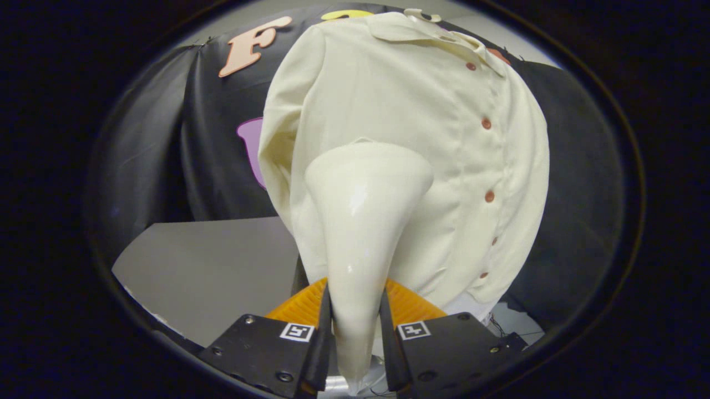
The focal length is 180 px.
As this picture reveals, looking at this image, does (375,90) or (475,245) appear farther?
(475,245)

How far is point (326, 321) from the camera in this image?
0.257 feet

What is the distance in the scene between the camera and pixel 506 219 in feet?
0.632

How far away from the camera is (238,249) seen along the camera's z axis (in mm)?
219

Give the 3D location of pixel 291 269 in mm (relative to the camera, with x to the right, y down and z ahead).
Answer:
(-79, 84, 189)

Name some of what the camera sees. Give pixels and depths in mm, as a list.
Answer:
- hanging shirt (400,138): 154 mm
- steamer (361,221): 112 mm
- buttons (487,123): 146 mm

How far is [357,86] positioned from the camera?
0.136 m

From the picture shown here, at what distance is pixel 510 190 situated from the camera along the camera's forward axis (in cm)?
17.6

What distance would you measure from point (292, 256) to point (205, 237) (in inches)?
7.70

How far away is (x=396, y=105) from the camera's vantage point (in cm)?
14.3

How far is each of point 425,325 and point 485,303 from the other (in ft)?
1.099

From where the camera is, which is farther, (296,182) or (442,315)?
(296,182)

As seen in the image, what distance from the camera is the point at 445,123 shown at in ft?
0.489

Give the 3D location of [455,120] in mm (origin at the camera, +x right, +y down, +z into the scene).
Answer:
(98, -102, 147)

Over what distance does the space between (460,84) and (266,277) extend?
0.331 meters

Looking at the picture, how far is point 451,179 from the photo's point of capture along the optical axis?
16.8 cm

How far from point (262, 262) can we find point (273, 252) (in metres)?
0.026
